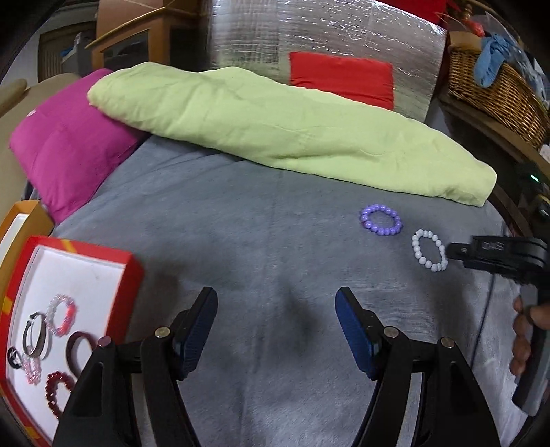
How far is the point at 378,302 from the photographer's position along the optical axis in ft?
0.586

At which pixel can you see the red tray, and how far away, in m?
(132, 271), 0.156 m

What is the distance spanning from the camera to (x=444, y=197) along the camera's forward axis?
1.059 ft

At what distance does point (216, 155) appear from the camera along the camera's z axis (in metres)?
0.332

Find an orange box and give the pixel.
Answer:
(31, 216)

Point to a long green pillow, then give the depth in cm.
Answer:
(275,127), 27.9 cm

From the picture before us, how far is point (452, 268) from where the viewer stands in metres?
0.207

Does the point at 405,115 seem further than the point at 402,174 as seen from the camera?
Yes

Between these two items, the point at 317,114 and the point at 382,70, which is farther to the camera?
the point at 382,70

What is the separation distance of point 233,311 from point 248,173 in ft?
0.701

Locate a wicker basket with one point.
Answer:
(495, 89)

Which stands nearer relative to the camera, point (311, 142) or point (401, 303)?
point (401, 303)

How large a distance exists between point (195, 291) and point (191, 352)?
0.376ft

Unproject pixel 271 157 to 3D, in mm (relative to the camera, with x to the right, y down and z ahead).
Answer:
(-5, -122, 314)

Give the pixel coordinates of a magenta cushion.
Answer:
(65,144)

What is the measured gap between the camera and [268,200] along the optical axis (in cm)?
27.1

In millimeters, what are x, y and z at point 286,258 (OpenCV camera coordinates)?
(12, 22, 212)

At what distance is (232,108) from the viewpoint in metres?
0.268

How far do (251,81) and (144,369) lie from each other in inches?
22.44

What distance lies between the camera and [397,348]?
6.2 centimetres

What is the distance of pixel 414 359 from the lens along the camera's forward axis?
59 mm

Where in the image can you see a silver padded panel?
(327, 37)

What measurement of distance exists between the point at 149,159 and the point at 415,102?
0.975 m
